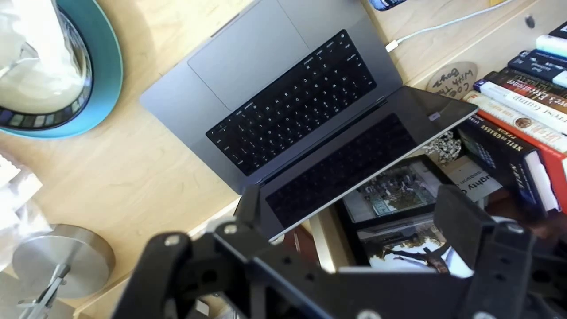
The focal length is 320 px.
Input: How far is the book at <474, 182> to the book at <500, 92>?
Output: Around 157 millimetres.
